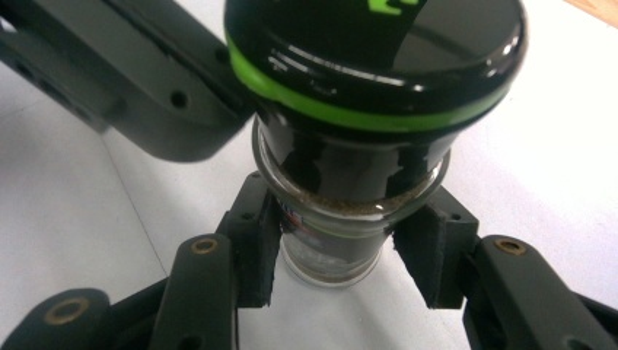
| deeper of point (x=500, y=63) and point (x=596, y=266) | point (x=596, y=266) |
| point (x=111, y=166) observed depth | 0.154 m |
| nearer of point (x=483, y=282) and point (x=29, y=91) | point (x=483, y=282) |
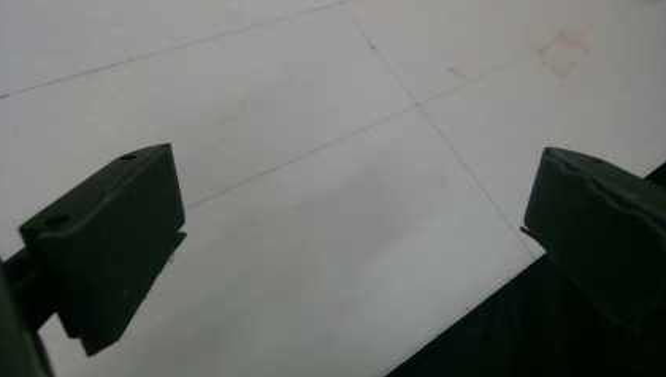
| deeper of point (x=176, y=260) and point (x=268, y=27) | point (x=268, y=27) |
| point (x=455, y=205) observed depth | 0.186 m |
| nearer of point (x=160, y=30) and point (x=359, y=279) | point (x=359, y=279) |
